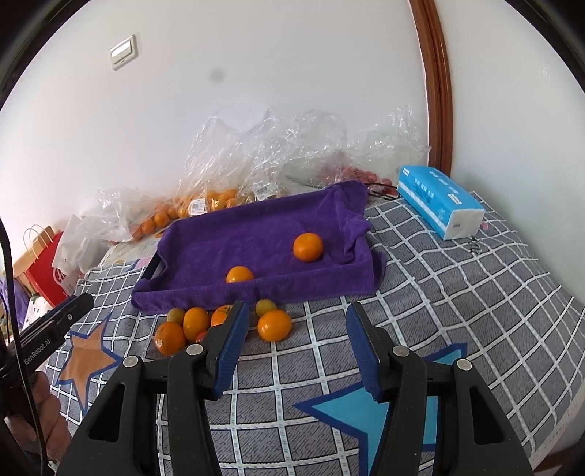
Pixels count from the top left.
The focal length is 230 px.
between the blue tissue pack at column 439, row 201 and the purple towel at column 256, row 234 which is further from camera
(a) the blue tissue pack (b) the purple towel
b
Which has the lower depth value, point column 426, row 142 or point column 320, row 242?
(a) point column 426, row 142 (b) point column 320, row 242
b
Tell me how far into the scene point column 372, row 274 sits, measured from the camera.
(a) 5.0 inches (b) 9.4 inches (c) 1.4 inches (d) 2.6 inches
b
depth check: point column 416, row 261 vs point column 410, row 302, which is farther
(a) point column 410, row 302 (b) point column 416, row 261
b
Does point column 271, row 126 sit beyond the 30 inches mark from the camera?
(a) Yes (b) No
b
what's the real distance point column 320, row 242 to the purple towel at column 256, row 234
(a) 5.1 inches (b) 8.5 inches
a
